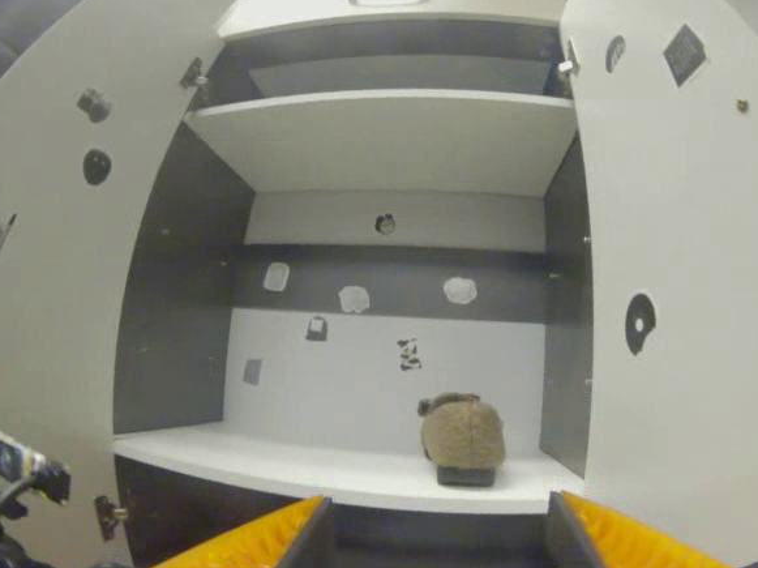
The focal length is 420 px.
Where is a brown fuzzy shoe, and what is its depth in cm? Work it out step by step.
Pixel: (458, 421)
Endpoints: (423, 445), (502, 435)
Span in the image = √((502 − 423)² + (445 − 435)²) = 80 px
True span ≈ 6.8 cm
Distance from the camera = focal length × true span ÷ span in the image = 420 × 6.8 ÷ 80 = 35.7 cm
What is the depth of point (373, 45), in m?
0.462
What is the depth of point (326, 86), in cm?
56.6
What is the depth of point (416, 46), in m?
0.470
